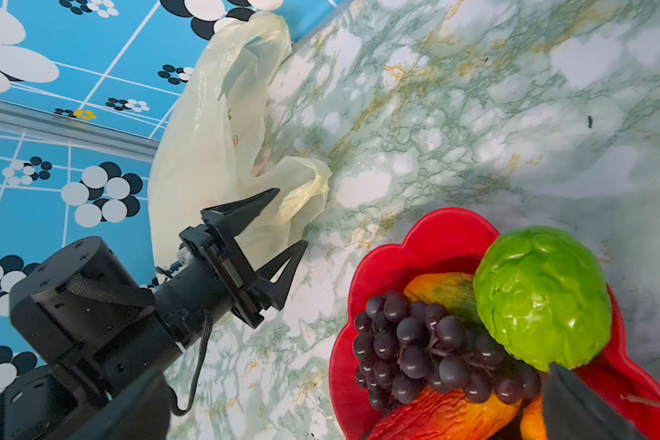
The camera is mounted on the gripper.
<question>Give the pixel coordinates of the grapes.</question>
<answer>[419, 356]</answer>
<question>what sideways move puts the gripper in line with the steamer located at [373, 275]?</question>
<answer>I'd need a view that shows the steamer, and this one doesn't.</answer>
